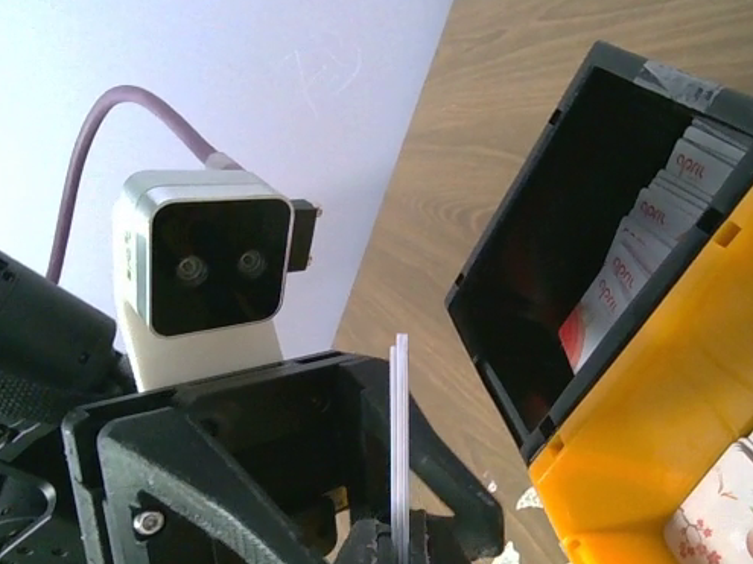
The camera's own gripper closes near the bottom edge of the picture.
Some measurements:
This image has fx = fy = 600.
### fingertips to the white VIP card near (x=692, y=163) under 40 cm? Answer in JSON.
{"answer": true}

